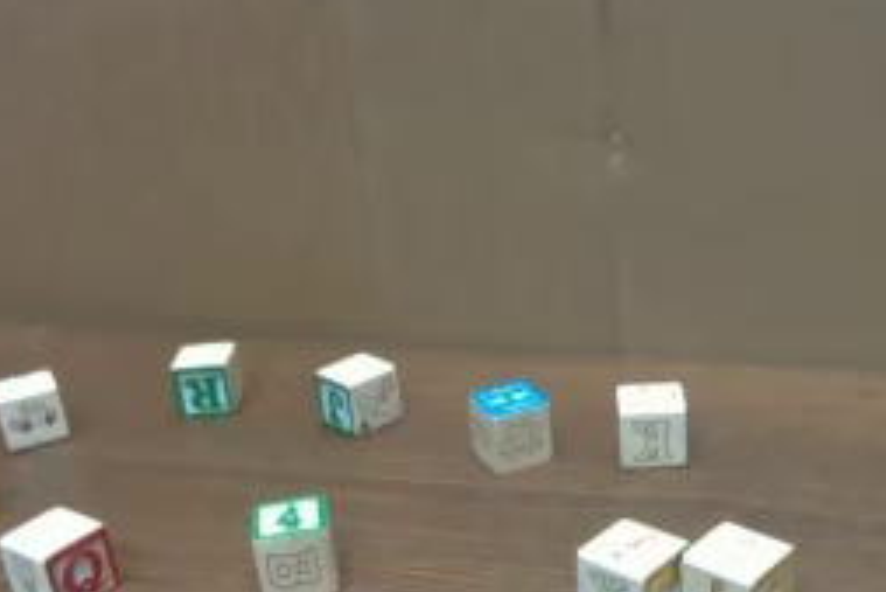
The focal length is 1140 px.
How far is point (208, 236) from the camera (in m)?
0.701
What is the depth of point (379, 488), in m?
0.527
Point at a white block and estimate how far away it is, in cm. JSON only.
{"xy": [628, 562], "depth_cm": 40.6}
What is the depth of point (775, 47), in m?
0.547
